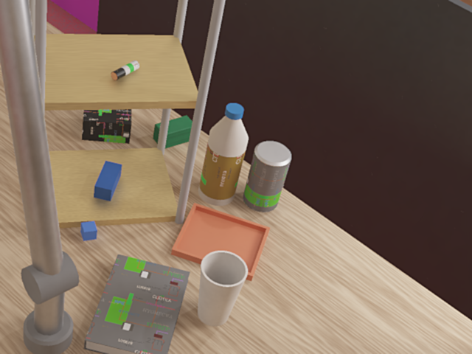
### Looking at this photo, would you say the bottle located at (223, 158) is nearer to the camera than the cup located at (217, 294)? True or false?
false

### Looking at this photo, would you say the spot at (257, 119) is nearer to the camera than the spot at (1, 192)? True or false?
false

### Looking at this photo, would you say the spot at (463, 29) is nearer to the camera than the book located at (137, 308)? True or false?
false

### Looking at this photo, would you say the spot at (135, 346) is nearer to the camera than the block located at (108, 181)? True or false?
true

### Looking at this photo, would you say the spot at (80, 191) is nearer to the camera than the spot at (56, 243)? True or false?
false

### Tell me how far into the scene the spot at (456, 285) sits, measured from the camera. Measure in metres.
The range from the camera to the spot at (456, 285) is 1.69 m.

